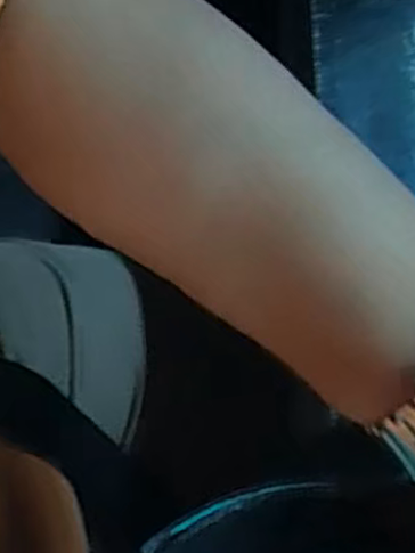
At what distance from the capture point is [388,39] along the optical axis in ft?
1.209

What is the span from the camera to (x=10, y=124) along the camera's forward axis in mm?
228

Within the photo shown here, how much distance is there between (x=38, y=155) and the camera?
22.8 cm

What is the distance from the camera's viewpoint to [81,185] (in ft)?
0.738
